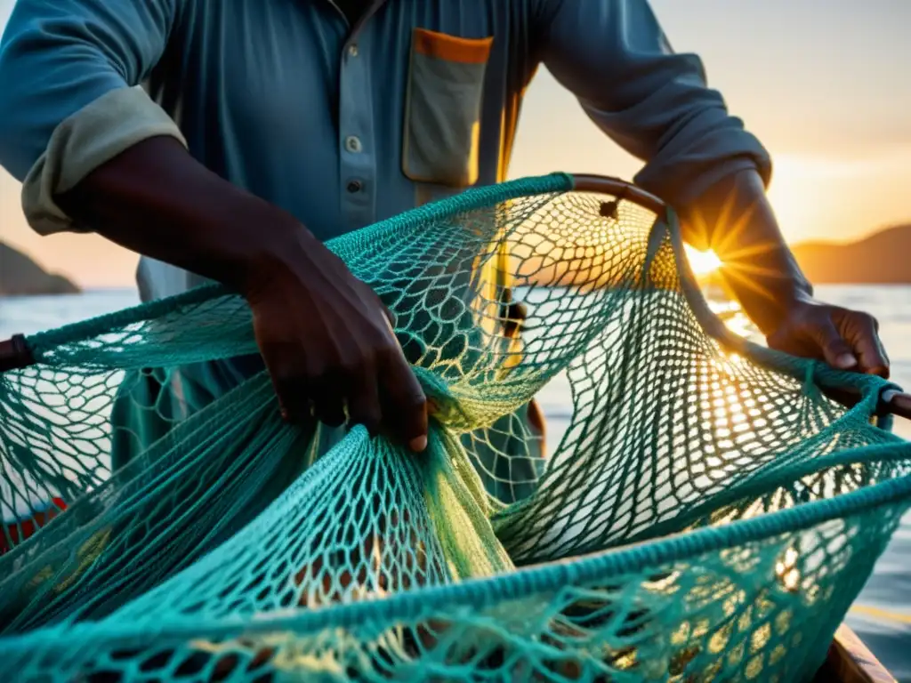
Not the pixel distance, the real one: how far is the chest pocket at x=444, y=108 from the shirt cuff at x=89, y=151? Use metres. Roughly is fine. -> 0.5
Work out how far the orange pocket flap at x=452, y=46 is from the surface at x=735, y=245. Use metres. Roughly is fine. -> 0.4
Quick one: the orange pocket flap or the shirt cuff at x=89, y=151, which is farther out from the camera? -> orange pocket flap
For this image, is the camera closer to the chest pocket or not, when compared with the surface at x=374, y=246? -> no
